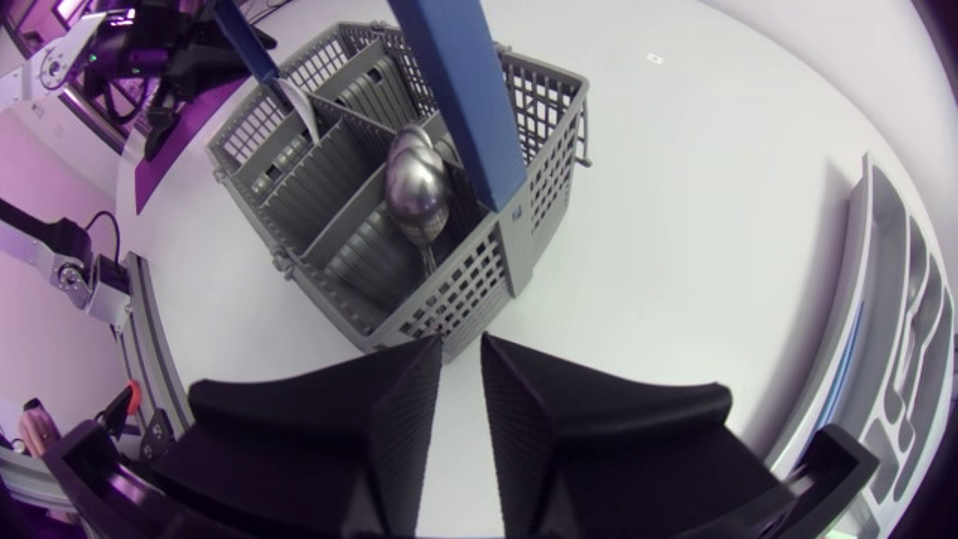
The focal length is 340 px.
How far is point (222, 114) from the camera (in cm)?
44.4
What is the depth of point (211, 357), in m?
0.259
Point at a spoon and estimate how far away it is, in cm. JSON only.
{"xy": [416, 189], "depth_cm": 13.7}
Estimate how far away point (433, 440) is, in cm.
19.8
